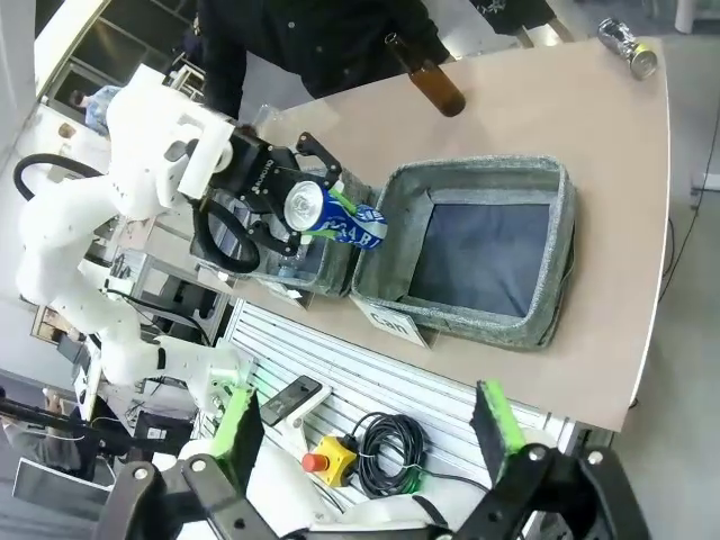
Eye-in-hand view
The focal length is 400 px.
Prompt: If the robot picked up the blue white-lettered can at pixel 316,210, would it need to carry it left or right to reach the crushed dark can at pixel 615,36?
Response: right

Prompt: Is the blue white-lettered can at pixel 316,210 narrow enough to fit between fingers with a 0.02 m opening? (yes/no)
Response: No.

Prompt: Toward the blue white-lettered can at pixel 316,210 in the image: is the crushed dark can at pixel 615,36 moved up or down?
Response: down

